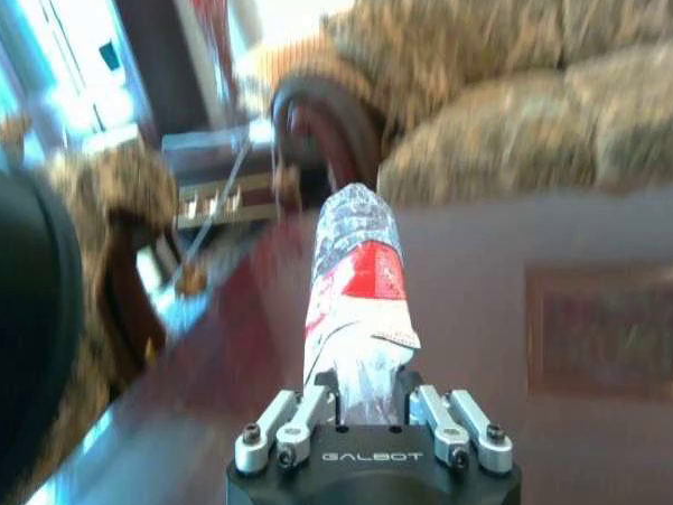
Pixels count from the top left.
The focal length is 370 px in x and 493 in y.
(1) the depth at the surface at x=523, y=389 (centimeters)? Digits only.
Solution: 30.6
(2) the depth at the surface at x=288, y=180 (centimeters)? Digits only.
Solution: 124.6
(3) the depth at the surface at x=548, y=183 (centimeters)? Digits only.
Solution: 87.4
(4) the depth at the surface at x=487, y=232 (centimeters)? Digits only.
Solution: 50.9
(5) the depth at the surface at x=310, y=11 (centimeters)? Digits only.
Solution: 195.0
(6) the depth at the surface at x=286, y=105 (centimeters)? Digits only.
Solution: 113.4
